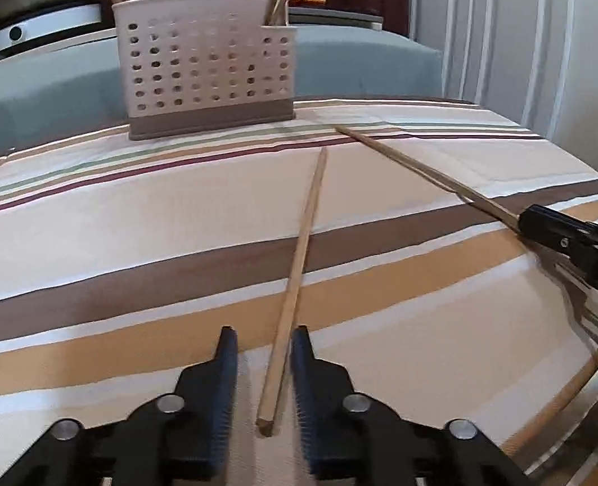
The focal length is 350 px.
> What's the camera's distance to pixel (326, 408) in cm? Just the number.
8.1
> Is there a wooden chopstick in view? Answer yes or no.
Yes
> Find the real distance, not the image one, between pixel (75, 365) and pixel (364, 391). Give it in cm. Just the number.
11.1
